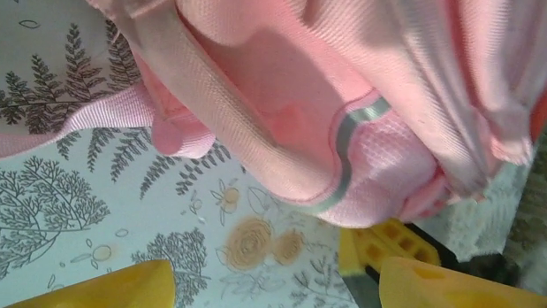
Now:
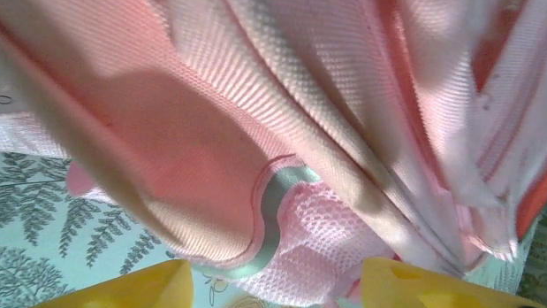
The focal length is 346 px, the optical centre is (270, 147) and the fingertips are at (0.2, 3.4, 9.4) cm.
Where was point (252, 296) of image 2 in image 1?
[258, 219]
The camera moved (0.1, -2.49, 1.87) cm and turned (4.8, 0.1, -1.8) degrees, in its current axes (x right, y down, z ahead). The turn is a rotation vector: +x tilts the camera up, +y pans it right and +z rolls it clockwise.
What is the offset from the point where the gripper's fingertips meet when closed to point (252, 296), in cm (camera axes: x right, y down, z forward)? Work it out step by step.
Match in image 1: (258, 219)
Lens distortion: small
With the camera's turn undone = (258, 219) rotated by (-4.8, -0.1, 1.8) degrees = (254, 249)
Shift in y = 249 − 296 = -47 px
Pixels from centre = 249 − 147 = 102 px
Depth = (focal length × move down − pixels from centre × move ahead) / shift = (346 × (-2.49) − 102 × 1.87) / (-47) = (-861.54 − 190.74) / (-47) = -1052.28 / (-47) = 22.4 cm
Right of the camera = (x − centre x) × depth / focal length = (252 − 270) × 22.4 / 346 = -1.2 cm
Down from the camera = (y − centre y) × depth / focal length = (296 − 147) × 22.4 / 346 = 9.6 cm
Offset = (right, down, depth) − fingertips = (-1.2, 9.6, 22.4) − (0.2, 3.4, 9.4) = (-1.4, 6.2, 13.0) cm
Between the fingers? no
